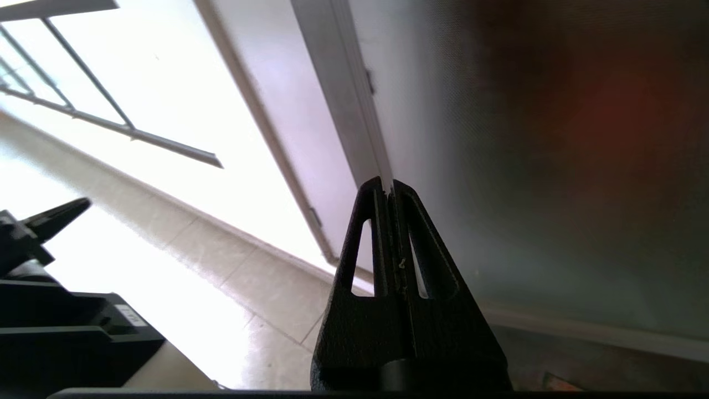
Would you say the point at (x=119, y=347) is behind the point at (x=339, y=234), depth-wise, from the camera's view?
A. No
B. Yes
A

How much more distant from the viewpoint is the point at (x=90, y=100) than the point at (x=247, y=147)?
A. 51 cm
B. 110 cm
B

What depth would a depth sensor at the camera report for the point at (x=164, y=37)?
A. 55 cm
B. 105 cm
B

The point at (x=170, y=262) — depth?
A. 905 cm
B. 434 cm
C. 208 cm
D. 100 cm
C

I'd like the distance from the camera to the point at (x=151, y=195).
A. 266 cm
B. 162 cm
A

